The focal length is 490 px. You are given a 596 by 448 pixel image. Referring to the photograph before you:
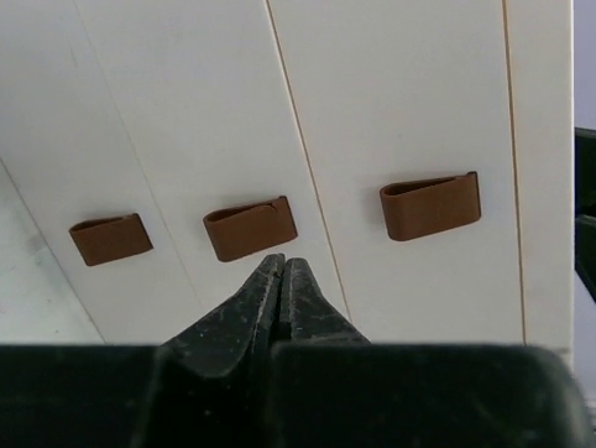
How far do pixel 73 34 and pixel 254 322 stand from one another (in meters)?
0.160

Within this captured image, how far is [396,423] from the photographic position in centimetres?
3.1

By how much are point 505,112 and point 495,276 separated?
0.071 m

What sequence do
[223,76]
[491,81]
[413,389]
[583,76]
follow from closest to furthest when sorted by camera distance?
[413,389] → [491,81] → [223,76] → [583,76]

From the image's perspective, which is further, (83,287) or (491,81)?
(83,287)

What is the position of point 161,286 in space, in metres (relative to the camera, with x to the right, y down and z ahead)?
(-0.071, 0.032, 0.255)

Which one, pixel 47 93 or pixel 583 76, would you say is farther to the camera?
pixel 583 76

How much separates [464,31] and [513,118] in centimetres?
3.5

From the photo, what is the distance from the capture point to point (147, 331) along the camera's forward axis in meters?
0.277

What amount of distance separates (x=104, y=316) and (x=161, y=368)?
26.4 cm

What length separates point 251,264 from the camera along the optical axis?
23.1cm

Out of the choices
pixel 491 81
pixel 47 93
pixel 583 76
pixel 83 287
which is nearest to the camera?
pixel 491 81

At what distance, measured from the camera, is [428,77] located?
0.550 ft

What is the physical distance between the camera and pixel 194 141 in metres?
0.204

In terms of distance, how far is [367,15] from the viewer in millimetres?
162

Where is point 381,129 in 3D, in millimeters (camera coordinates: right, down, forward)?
(31, -36, 182)

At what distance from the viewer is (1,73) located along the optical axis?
0.685 ft

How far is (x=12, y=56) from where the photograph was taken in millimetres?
204

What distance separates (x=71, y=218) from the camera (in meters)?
0.244

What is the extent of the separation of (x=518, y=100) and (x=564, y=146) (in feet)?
0.079

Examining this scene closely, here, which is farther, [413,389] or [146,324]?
[146,324]

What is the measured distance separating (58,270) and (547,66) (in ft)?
0.816

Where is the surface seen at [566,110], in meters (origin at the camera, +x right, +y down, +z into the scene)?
(0.092, -0.039, 0.162)
